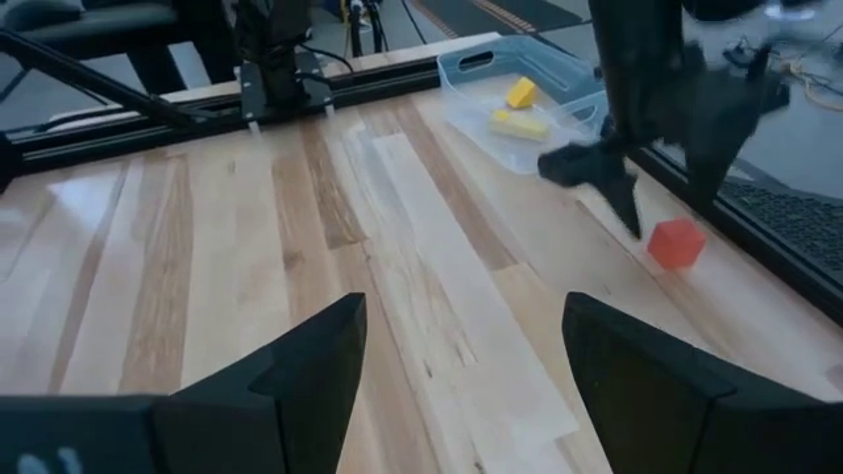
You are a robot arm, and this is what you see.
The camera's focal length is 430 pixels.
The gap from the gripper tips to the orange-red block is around 32.9cm.
